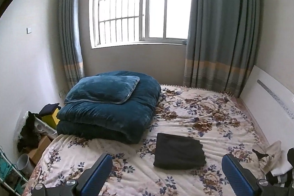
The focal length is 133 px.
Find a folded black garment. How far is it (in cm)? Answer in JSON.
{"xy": [178, 151], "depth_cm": 84.0}
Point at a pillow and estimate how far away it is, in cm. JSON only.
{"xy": [103, 88], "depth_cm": 100.2}
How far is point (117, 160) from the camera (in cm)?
77.7
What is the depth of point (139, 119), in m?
0.881
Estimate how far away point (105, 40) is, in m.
1.726
